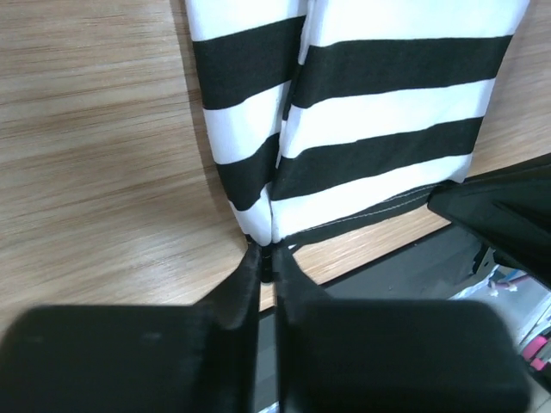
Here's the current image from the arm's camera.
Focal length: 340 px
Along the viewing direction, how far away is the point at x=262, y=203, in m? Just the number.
0.133
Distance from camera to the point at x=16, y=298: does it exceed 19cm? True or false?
false
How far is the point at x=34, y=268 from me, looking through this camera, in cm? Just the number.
11.2
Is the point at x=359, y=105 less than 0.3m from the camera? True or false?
true
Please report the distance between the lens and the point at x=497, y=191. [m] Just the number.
0.172
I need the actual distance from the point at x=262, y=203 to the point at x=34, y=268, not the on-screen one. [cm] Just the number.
8.1
